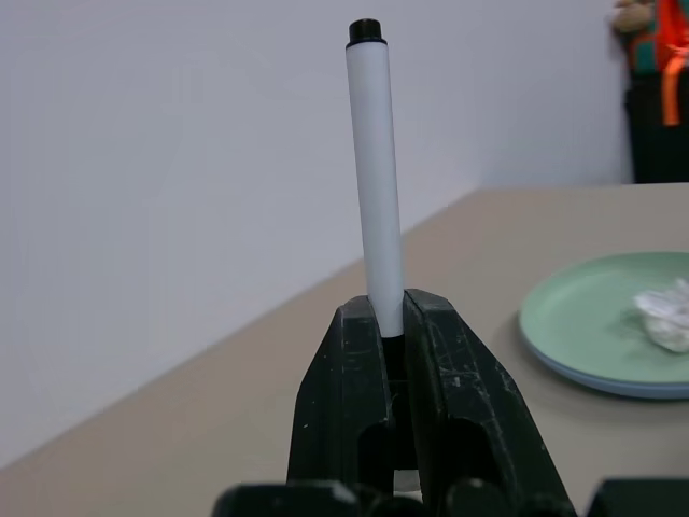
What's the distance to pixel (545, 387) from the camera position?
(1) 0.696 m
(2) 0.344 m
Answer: 2
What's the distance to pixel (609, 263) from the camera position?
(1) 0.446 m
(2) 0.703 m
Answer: 1
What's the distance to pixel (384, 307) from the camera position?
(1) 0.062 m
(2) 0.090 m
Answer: 2
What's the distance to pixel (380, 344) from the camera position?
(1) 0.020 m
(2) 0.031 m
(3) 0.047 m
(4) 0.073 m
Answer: 4
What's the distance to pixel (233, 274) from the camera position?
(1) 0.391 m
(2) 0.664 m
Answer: 2
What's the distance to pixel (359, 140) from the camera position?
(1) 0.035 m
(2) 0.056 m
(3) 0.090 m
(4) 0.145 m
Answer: 3
